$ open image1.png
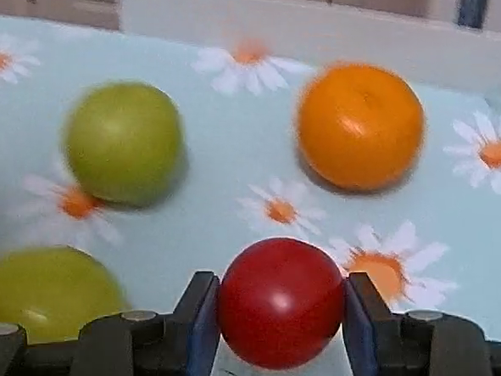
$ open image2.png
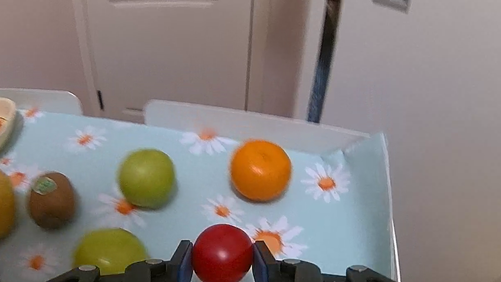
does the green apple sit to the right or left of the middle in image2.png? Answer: left
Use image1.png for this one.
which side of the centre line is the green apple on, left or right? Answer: left
